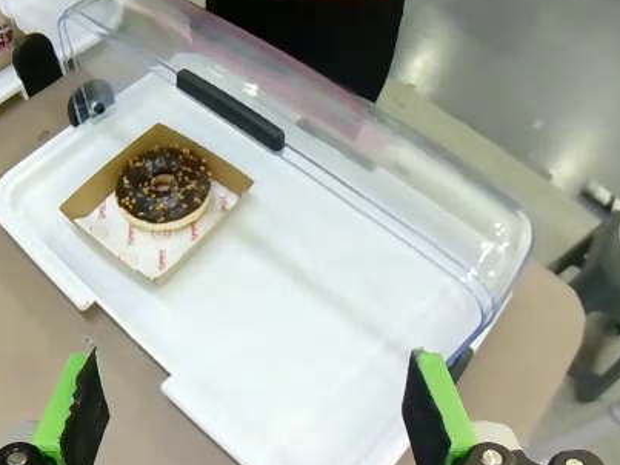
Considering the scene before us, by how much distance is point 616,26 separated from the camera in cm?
246.7

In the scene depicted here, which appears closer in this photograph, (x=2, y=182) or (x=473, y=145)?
(x=2, y=182)

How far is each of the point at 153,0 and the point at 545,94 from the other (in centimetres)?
200.1

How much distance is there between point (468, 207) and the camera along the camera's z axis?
356mm

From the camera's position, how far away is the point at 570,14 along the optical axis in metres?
2.446

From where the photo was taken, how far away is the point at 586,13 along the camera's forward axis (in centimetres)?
248.9

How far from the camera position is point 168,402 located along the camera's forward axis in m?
0.441

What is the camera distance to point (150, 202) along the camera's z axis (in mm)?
507

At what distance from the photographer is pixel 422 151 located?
1.243 feet

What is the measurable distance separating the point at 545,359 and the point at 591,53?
7.587 feet

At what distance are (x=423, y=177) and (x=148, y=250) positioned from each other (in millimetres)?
271

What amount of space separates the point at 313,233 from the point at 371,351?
130mm

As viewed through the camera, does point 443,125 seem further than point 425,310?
Yes

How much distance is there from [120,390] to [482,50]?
214.9 centimetres

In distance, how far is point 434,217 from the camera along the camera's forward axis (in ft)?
1.139

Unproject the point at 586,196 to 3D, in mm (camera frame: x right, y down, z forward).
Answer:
(994, -119, 1827)

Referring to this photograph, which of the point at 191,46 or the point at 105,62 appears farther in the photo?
the point at 105,62

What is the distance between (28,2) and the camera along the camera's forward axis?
1.787 feet

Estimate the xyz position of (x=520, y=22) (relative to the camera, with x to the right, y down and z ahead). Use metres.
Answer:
(0.997, -0.951, 2.337)

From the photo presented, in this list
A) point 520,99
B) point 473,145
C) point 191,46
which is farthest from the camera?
point 520,99

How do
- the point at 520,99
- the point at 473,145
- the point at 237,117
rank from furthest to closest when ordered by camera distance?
the point at 520,99
the point at 473,145
the point at 237,117

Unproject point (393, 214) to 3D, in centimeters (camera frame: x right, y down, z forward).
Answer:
(5.2, -1.1, 34.4)

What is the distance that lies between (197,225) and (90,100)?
0.577 ft
